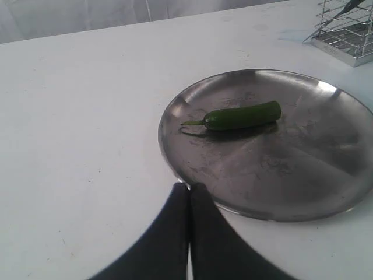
How far apart sideways are the gripper tips and the dark green vegetable at (242, 115), and in what direction? Reply in plain English. -> The arm's lateral step to align the jaws with the dark green vegetable at (242, 115) is 0.070 m to the right.
How far apart sideways are the gripper tips and the round steel plate at (303, 174), and in what direction? Reply in plain English. -> The arm's lateral step to align the jaws with the round steel plate at (303, 174) is 0.122 m to the right.
Is the gripper going to be short of the dark green vegetable at (242, 115) even after moving 0.5 m in the direction it points? Reply YES or NO. -> NO
how far do I still have to push forward to be even with the round steel plate at (303, 174)
Reply in plain English. -> The fingertips would draw even with the round steel plate at (303, 174) after a forward move of 0.166 m.
